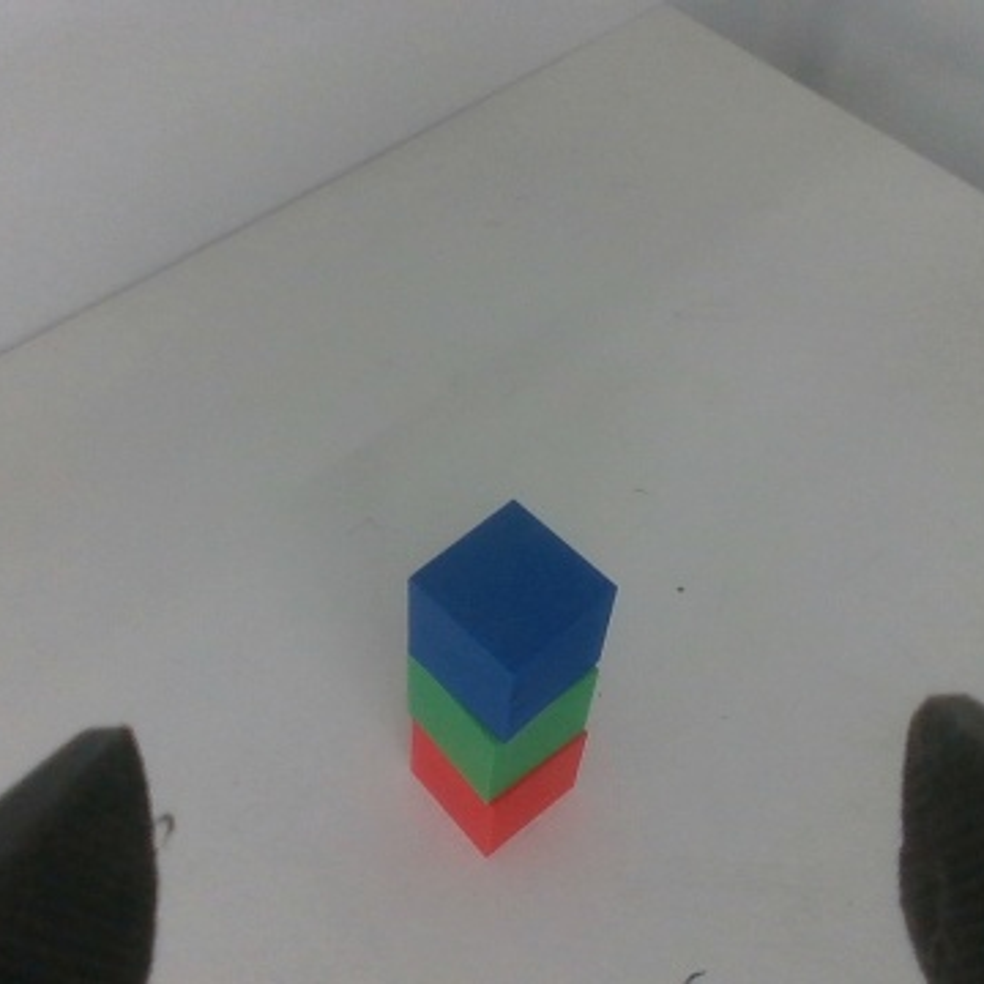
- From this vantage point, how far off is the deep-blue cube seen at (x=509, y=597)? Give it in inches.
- ~15.2 inches.
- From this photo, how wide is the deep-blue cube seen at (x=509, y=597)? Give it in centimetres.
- ~6.5 centimetres.
